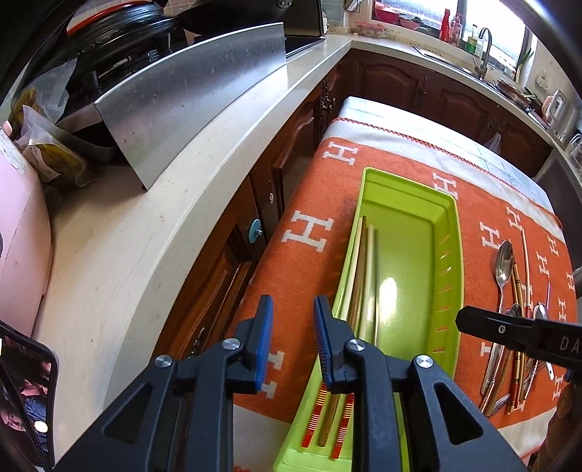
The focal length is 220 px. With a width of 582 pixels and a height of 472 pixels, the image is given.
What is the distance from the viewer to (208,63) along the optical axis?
15.5cm

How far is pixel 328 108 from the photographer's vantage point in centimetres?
53.2

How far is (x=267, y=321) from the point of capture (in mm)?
99

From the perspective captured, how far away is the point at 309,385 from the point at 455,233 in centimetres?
20.3

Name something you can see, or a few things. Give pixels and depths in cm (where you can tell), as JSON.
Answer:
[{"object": "steel splash guard", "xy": [189, 105], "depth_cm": 16.1}, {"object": "sink tap", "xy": [483, 68]}, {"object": "lime green utensil tray", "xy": [447, 254], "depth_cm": 19.4}, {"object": "white counter", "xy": [153, 232], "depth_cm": 13.3}]

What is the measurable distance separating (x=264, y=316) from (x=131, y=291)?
88mm

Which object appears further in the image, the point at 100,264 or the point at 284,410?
the point at 284,410

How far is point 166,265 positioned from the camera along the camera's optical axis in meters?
0.13

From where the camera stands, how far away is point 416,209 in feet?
0.79

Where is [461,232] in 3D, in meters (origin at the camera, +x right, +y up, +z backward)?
(0.232, 0.020, -0.238)

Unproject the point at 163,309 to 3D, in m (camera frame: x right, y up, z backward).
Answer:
(-0.088, -0.044, -0.134)

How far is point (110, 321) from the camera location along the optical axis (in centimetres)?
10.3

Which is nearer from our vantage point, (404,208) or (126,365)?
(126,365)

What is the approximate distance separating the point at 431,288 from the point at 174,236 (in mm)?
243

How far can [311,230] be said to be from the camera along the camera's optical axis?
0.24 m

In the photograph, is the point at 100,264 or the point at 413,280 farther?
the point at 413,280

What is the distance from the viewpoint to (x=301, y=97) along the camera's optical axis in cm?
27.7

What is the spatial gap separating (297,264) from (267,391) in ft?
0.41
